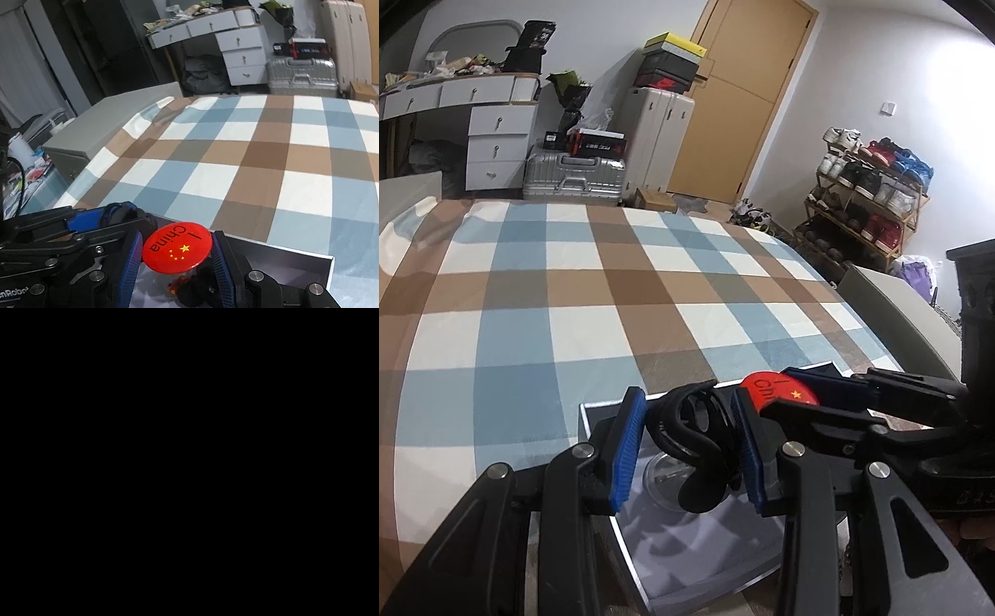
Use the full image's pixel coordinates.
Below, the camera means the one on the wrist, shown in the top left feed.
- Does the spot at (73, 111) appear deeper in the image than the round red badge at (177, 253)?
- Yes
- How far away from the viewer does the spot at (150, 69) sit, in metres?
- 1.834 m
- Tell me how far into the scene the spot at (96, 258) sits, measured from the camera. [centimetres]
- 10.3 cm
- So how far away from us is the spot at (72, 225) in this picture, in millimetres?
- 138 mm
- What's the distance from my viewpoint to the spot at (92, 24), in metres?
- 1.695 m
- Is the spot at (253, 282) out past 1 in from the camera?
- Yes
